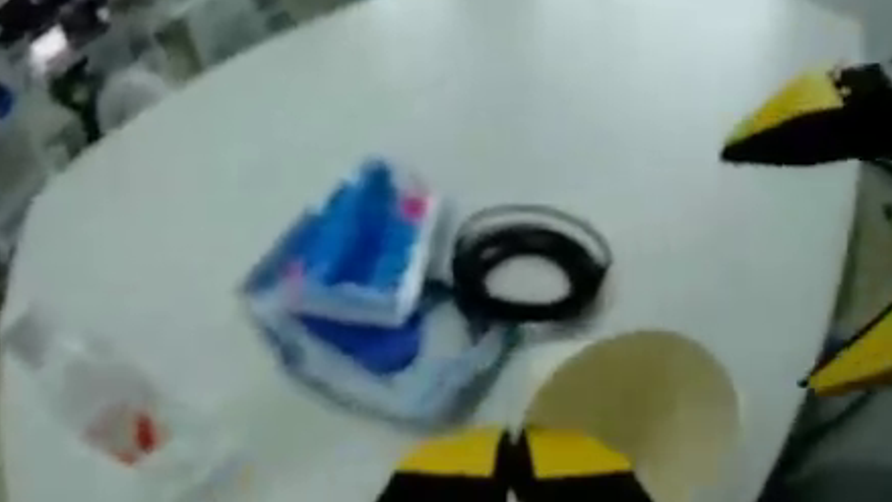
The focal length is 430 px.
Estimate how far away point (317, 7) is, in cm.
248.9
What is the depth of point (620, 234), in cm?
35.3
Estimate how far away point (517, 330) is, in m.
0.295
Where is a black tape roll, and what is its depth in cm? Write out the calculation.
Location: (496, 236)
Edges: (452, 264), (610, 264)
Size in pixels = 610 − 452 = 158 px
True size ≈ 11.6 cm
Distance from the camera = focal length × true size / size in pixels = 430 × 11.6 / 158 = 31.6 cm
